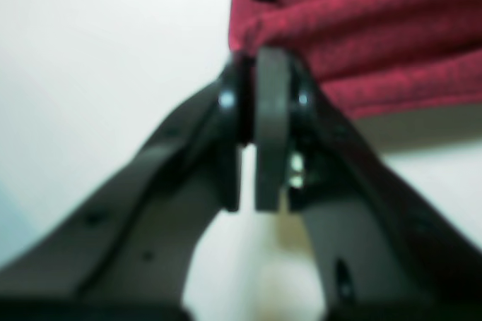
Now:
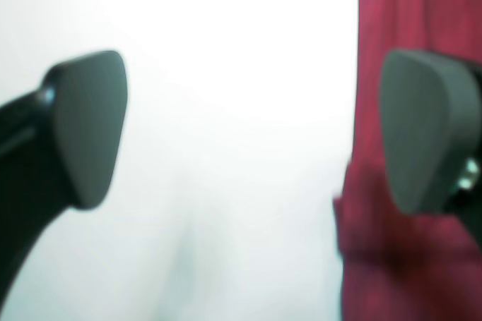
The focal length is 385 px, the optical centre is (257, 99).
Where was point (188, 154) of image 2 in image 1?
out of view
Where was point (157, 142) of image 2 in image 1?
out of view
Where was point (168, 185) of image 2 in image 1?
out of view
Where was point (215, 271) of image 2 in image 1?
[147, 9]
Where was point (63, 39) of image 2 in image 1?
out of view
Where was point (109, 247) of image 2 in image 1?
out of view
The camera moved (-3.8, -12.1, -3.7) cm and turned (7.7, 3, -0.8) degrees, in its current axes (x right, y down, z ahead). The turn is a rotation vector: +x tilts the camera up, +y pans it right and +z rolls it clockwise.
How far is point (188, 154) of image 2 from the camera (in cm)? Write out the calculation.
In image 1: out of view, so can't triangulate
Depth ≈ 23.2 cm
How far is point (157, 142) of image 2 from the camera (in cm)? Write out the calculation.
In image 1: out of view, so can't triangulate
Depth ≈ 23.7 cm
